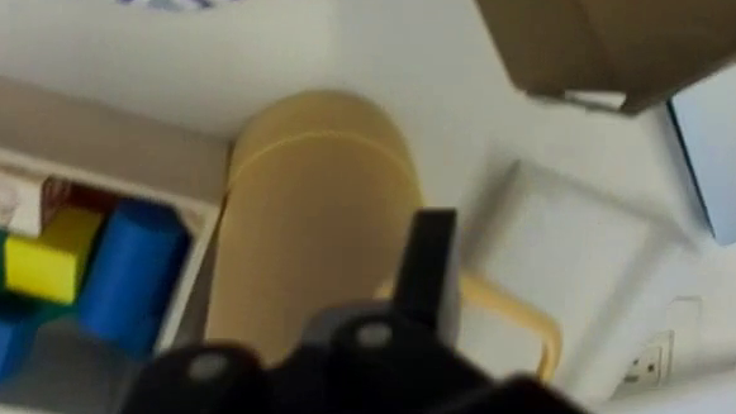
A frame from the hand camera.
Prompt: So how far away from us is the tall yellow bottle at pixel [309, 225] in this picture in metres?
Response: The tall yellow bottle at pixel [309, 225] sits about 0.371 m away.

Prompt: camera to the spot at pixel [441, 239] longer than camera to the spot at pixel [577, 166]?
Response: no

Prompt: Which sits further from the lens, the spot at pixel [328, 304] or the spot at pixel [374, 22]?
Response: The spot at pixel [374, 22] is further.

